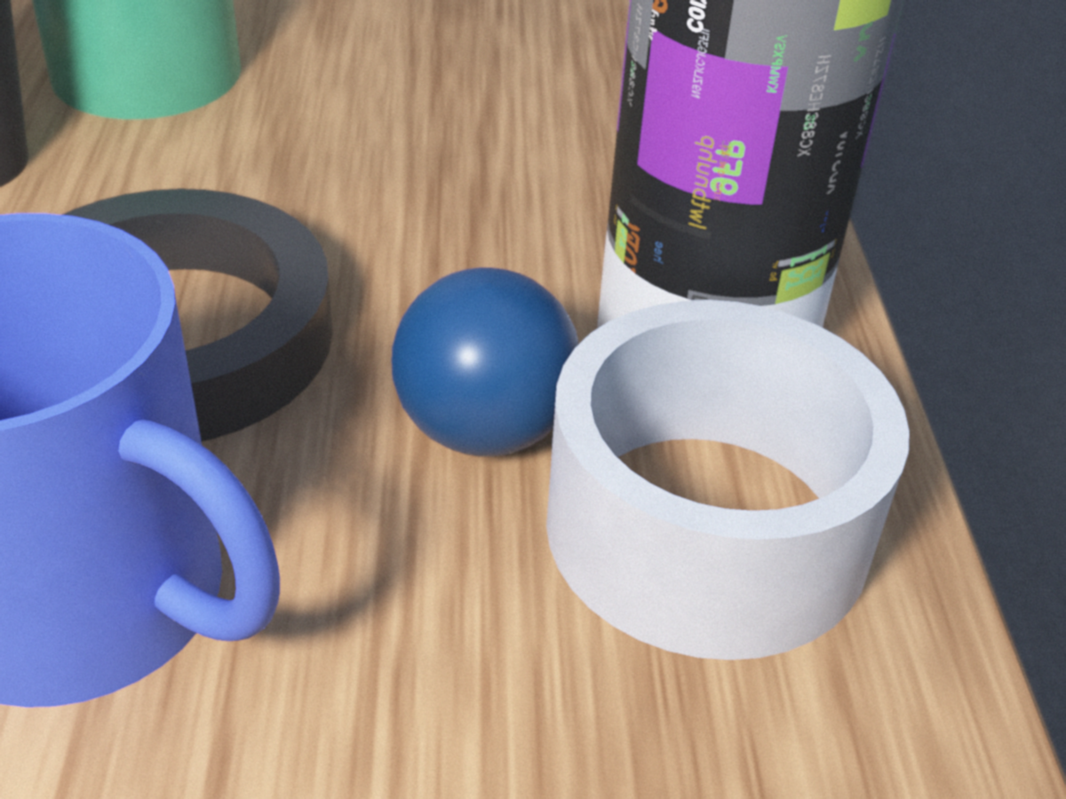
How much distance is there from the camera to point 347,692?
13.08 inches

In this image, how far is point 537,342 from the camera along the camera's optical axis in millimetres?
365

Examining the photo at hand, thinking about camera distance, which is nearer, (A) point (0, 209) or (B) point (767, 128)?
(B) point (767, 128)

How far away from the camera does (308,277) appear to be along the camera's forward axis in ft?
1.386

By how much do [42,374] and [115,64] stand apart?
0.705 feet

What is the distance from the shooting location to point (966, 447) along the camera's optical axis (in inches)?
51.82

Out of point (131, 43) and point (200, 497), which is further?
point (131, 43)

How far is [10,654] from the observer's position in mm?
310

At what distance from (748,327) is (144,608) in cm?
18.4

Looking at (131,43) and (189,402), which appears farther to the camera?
(131,43)

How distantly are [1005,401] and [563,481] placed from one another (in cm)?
113.9

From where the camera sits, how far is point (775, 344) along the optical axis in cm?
37.7

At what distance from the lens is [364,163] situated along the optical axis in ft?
1.706

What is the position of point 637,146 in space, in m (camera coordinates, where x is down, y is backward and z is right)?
(-0.074, -0.380, 0.031)

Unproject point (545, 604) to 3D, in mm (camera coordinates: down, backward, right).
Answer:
(56, -357, 4)

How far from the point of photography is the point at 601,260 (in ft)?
1.568

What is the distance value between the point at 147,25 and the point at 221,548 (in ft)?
0.815

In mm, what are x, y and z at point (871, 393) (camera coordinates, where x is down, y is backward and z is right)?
(-2, -355, 93)

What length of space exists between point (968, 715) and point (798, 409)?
0.099 m

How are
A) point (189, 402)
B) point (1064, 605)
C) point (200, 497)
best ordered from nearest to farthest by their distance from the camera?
point (200, 497) → point (189, 402) → point (1064, 605)

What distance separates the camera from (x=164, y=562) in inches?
12.49

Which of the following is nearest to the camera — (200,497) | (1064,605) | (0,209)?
(200,497)

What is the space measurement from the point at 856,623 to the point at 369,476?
0.148m
